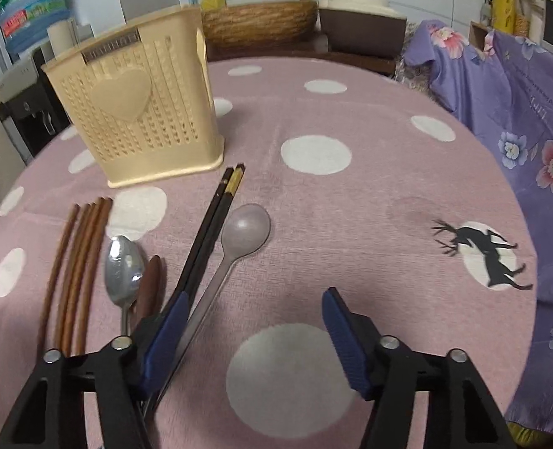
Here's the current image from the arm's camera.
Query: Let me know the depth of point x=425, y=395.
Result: ~0.104 metres
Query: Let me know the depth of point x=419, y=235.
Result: ~0.176 metres
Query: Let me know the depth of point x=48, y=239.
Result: ~0.193 metres
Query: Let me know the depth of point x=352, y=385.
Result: ~0.071 metres
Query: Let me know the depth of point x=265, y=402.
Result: ~0.113 metres
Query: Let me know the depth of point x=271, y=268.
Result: ~0.167 metres
